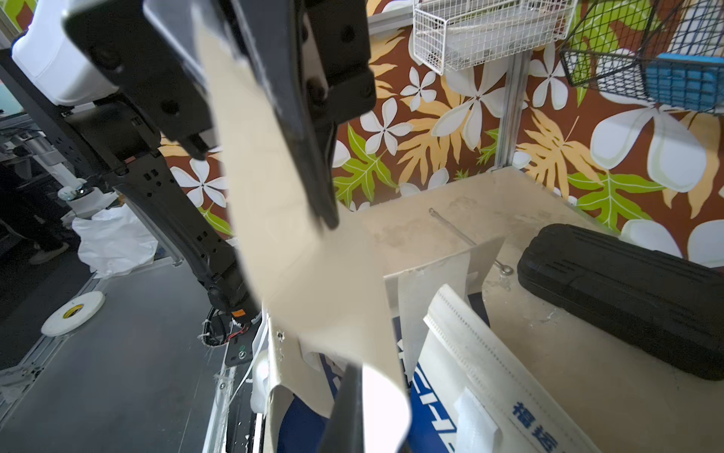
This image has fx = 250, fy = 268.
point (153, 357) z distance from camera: 51.3 cm
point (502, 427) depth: 14.2 cm
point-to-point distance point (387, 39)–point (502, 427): 66.3 cm
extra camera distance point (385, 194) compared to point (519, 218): 21.5 cm
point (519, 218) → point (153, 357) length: 84.0 cm
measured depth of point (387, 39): 57.6 cm
